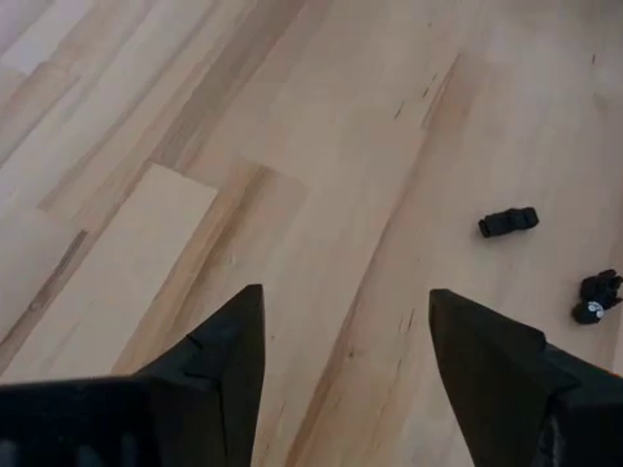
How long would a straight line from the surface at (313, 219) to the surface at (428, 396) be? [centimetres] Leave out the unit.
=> 11
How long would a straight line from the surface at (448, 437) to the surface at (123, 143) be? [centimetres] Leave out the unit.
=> 23
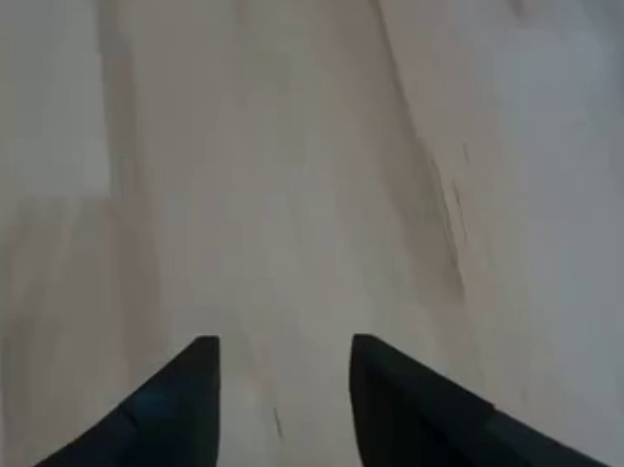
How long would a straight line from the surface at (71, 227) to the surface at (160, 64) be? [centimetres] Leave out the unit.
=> 9
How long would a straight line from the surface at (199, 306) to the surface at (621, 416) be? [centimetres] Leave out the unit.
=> 18
